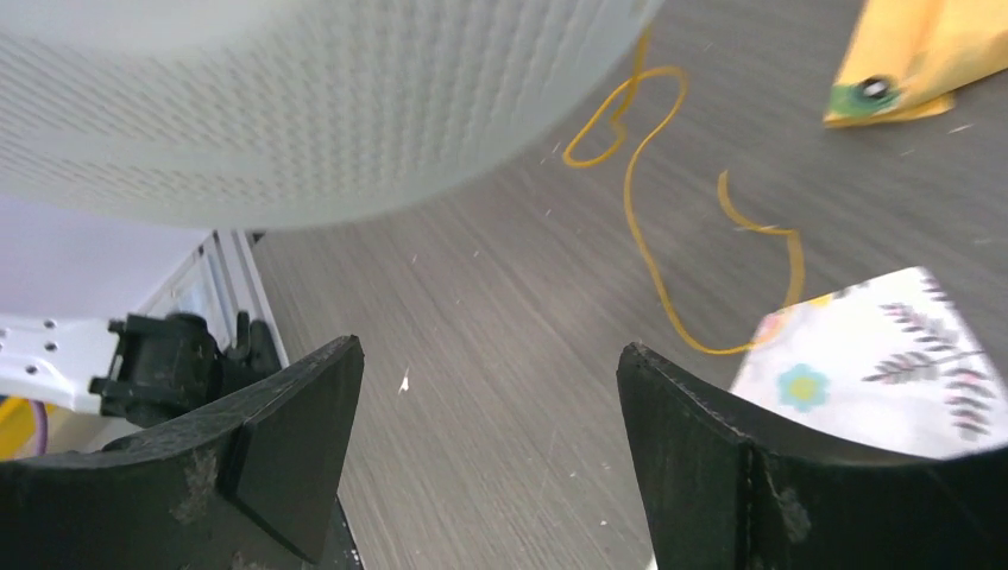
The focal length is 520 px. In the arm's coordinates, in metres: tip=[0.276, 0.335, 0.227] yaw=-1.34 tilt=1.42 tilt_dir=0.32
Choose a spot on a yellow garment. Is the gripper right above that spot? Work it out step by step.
Yellow garment: pixel (928, 44)
Where the gripper would land: (653, 474)
Error right in the picture ≈ 0.201 m
Error up in the picture ≈ 0.209 m
Picture right, in the arm's axes = (cos(yaw), sin(yaw)) = (cos(-1.34), sin(-1.34)) = (0.229, -0.973)
Picture up, in the arm's axes = (-sin(yaw), cos(yaw)) = (0.973, 0.229)
Move = error right × picture right + error up × picture up = 0.201 × (0.229, -0.973) + 0.209 × (0.973, 0.229) = (0.249, -0.148) m
Target = tip + move = (0.276, 0.335) + (0.249, -0.148) = (0.525, 0.187) m
Length of the move = √(0.249² + (-0.148)²) = 0.290 m
Lined up (within 0.02 m)? 0.290 ≥ 0.02, so no
